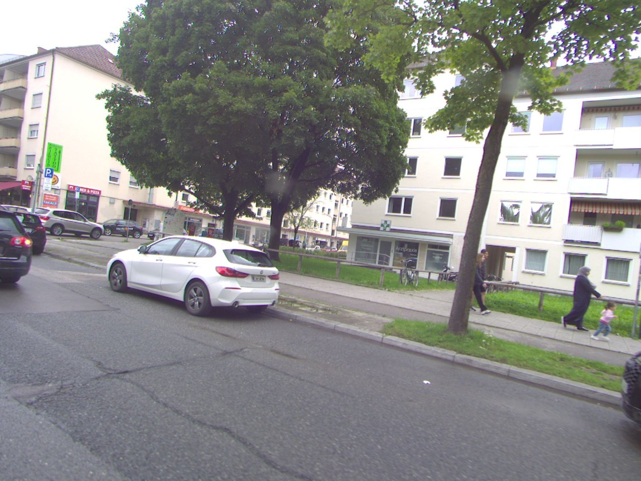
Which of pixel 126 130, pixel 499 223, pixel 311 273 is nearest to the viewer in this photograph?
pixel 311 273

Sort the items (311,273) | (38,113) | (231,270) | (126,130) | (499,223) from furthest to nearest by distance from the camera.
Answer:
(38,113) > (499,223) > (126,130) > (311,273) > (231,270)

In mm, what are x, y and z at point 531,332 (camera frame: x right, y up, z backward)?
(4941, -2077, -8945)

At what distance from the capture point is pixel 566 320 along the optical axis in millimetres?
10111

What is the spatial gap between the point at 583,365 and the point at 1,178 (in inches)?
2009

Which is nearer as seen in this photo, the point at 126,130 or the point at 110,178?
the point at 126,130

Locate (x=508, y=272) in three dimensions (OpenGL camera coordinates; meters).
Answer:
(19.41, -3.15, -39.67)

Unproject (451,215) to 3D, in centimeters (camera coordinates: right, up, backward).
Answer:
(948, 170, -2816)

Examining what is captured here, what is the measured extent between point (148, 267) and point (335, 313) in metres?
4.12

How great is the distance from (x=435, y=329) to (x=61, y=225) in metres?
26.3

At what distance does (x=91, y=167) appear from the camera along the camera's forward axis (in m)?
40.0

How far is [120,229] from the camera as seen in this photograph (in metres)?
34.6

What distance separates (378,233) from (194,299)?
23.7 meters

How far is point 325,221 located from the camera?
73912 millimetres

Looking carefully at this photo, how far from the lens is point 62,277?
1010cm

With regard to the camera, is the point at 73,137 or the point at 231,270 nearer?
the point at 231,270

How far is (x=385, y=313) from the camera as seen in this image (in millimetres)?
9454

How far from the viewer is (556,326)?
10.2 metres

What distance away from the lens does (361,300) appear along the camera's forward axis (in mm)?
11332

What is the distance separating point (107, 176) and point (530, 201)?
127 ft

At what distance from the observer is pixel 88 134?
39.5m

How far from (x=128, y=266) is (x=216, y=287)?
274cm
